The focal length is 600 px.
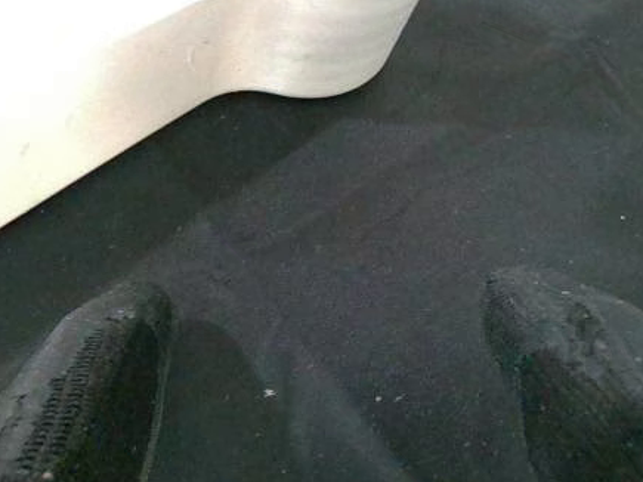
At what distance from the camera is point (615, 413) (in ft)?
0.220

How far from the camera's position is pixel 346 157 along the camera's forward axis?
0.494ft

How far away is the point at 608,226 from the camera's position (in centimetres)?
15.4

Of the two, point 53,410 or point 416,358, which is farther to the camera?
point 416,358

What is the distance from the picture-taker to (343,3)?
12.3 centimetres

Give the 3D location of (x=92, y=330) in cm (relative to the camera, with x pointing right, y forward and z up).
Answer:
(-2.9, 7.6, -1.1)

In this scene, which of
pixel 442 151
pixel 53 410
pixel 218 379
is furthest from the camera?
pixel 442 151

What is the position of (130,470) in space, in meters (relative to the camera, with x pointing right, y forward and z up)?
(-0.025, 0.077, -0.030)

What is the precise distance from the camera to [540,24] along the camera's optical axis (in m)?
0.186

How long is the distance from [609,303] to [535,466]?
25 millimetres

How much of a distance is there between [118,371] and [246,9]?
8.5 centimetres

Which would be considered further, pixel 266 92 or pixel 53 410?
pixel 266 92

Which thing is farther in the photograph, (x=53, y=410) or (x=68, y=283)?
(x=68, y=283)

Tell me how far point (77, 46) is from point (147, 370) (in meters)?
0.060

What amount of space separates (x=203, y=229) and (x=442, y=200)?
59 millimetres

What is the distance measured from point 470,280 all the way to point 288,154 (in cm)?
5.3

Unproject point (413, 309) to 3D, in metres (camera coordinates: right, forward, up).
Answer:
(0.020, 0.133, -0.015)

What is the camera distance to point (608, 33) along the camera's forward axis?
189 mm

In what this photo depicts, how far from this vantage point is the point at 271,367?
12.2 cm

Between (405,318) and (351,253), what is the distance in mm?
19

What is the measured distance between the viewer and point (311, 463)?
0.377 feet

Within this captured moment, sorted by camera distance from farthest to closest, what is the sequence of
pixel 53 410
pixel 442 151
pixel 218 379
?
pixel 442 151 → pixel 218 379 → pixel 53 410

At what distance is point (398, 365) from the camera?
0.414 ft
